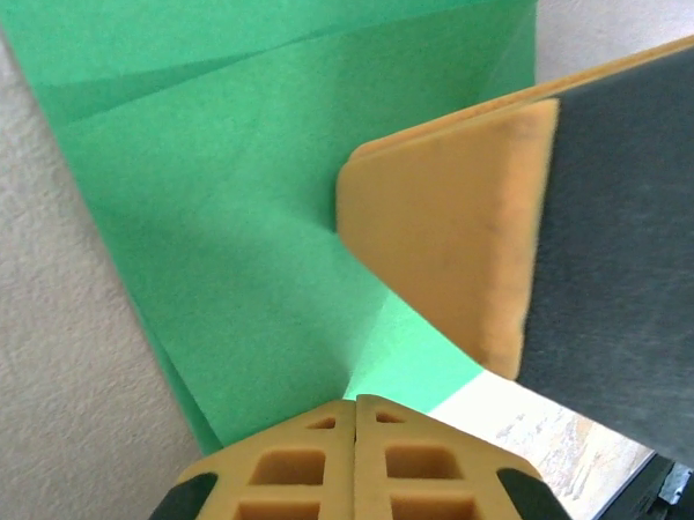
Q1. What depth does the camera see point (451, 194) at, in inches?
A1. 2.3 inches

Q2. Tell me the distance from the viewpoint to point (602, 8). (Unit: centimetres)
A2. 11.4 centimetres

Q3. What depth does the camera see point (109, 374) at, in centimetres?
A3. 6.9 centimetres

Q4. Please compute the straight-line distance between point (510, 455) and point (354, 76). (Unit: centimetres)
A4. 6.6 centimetres

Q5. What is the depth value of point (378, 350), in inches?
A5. 4.0 inches

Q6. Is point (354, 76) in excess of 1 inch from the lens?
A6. yes

